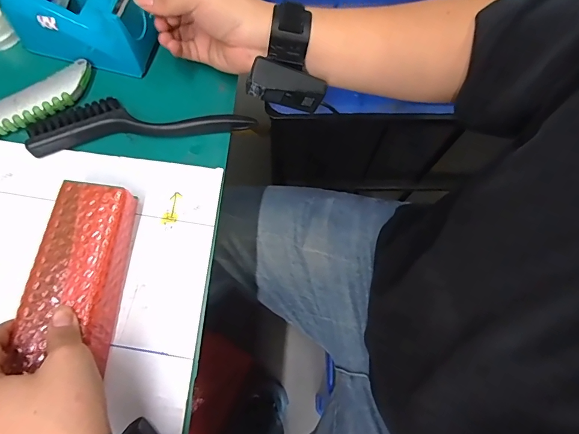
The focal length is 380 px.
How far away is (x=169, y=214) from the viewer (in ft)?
1.177

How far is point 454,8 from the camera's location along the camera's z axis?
32.5 cm

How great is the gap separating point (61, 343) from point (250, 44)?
29.0 cm

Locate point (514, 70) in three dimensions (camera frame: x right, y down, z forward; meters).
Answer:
(0.158, -0.103, 0.268)

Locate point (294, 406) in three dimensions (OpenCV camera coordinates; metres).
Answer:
(0.014, 0.536, 1.068)

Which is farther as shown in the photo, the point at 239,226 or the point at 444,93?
the point at 239,226

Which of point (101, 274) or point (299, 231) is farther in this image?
point (299, 231)

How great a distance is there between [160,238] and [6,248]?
14.4cm

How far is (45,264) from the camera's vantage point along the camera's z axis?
0.303 meters

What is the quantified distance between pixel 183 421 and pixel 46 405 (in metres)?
0.116

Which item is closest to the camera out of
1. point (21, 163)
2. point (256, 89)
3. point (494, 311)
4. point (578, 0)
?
point (494, 311)

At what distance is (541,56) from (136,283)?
352 mm

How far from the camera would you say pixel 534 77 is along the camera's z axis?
0.240 meters

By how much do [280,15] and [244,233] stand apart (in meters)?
0.309

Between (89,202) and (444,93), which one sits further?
(444,93)

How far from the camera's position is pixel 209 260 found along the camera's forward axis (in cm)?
35.1

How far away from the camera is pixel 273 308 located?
1.892 ft

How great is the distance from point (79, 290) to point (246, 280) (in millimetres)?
299

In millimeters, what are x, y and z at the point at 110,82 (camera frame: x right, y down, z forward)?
(-197, -148, 413)

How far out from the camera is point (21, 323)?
0.289 meters

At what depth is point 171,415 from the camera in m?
0.308

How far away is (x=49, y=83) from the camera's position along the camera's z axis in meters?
0.380

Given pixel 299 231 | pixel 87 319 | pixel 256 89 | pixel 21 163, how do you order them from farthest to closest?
1. pixel 299 231
2. pixel 21 163
3. pixel 256 89
4. pixel 87 319
